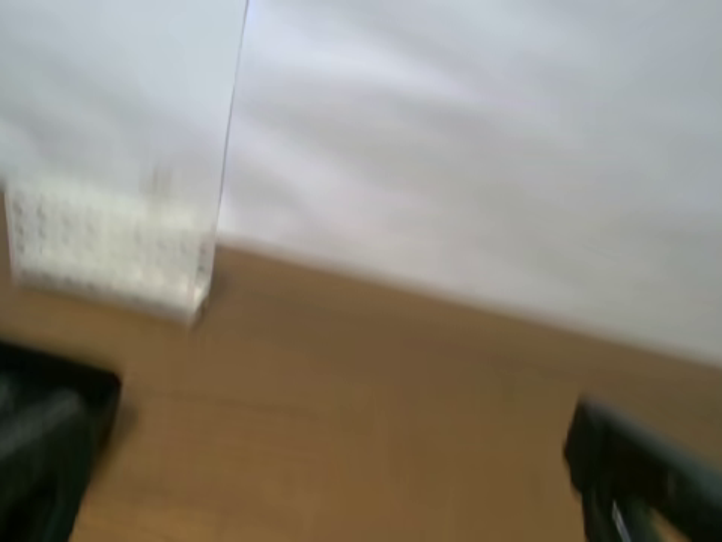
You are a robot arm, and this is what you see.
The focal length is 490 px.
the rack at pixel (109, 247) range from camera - 43.7 centimetres
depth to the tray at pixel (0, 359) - 31.4 centimetres
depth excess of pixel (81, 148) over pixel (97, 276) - 13.4 centimetres
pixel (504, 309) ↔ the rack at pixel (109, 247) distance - 46.6 centimetres
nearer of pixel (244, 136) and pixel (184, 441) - pixel (184, 441)
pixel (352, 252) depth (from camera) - 61.8 centimetres
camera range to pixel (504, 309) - 64.1 centimetres
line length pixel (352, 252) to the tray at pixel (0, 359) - 39.1 centimetres
